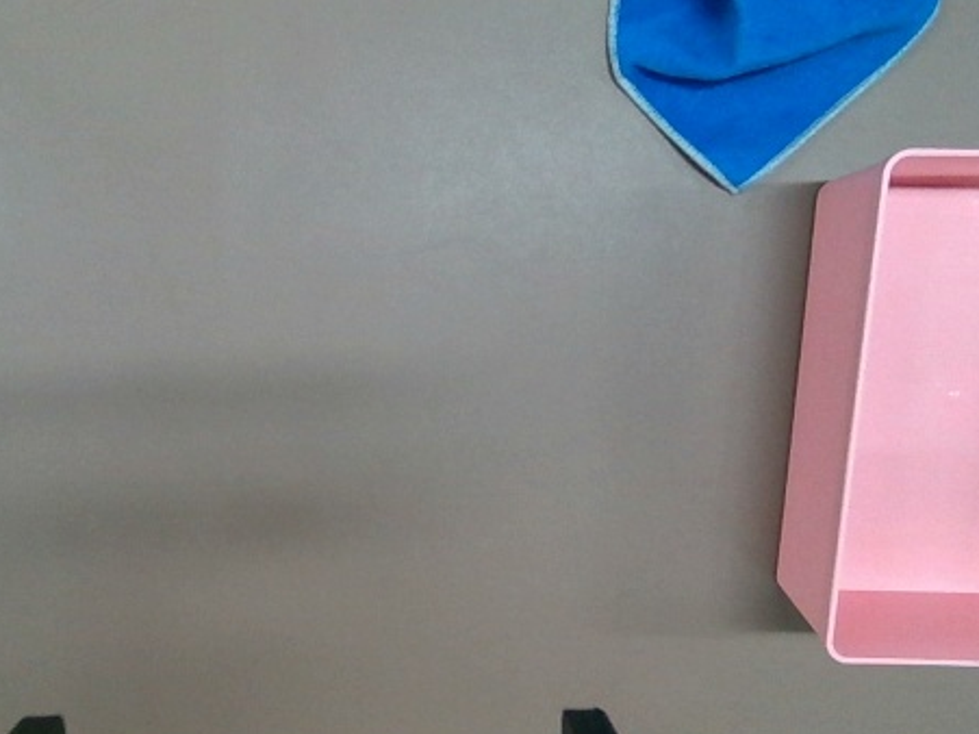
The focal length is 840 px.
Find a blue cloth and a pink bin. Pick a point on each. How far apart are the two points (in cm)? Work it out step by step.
Blue cloth: pixel (763, 7), depth ≈ 52.6 cm
Pink bin: pixel (921, 546), depth ≈ 62.7 cm
Difference across the image ≈ 39.3 cm
Depth difference = 62.7 - 52.6 = 10.1 cm
Total distance = √(difference across the image² + depth difference²) = √(39.3² + 10.1²) = 40.6 cm
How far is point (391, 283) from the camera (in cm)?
61.1
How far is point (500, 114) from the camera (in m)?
0.587
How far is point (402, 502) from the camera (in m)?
0.641
